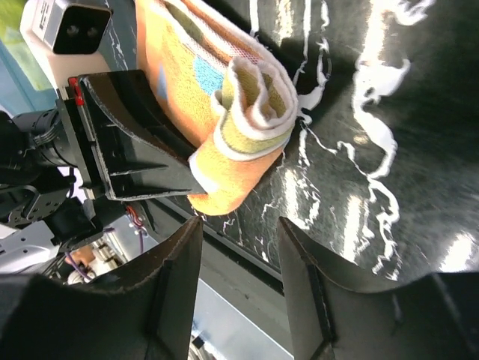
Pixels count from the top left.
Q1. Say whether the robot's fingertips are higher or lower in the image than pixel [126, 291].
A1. The robot's fingertips are higher in the image.

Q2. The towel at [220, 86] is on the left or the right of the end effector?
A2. Left for the towel at [220, 86].

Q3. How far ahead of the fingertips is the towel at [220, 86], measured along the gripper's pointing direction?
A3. That'd be 7.6 cm.

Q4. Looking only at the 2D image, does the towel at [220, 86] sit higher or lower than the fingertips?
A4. In the 2D image, the towel at [220, 86] appears higher than the fingertips.

